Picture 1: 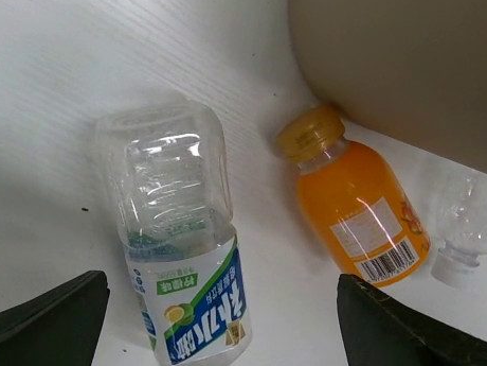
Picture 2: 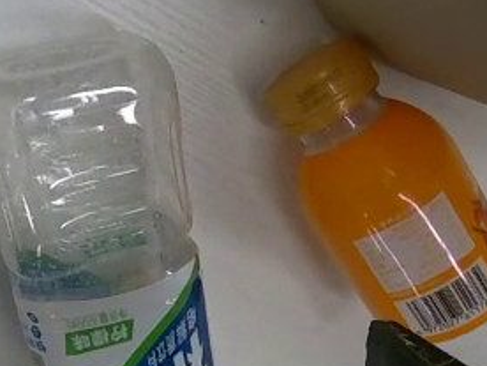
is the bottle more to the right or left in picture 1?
right
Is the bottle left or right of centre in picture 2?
right
